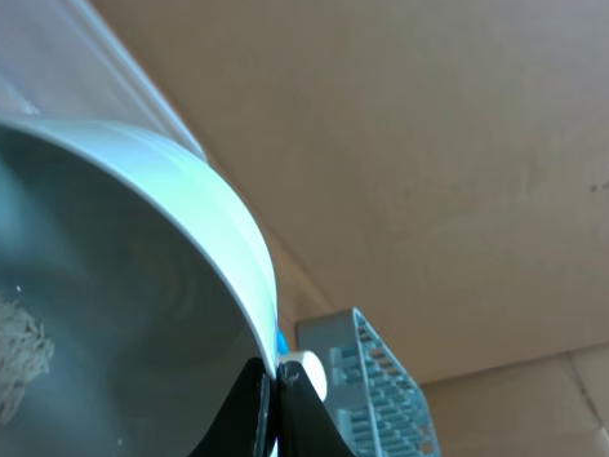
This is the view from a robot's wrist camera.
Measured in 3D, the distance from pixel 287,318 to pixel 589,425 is 92.6cm.
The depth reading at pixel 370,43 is 55.4cm.
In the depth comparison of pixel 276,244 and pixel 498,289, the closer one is pixel 276,244.
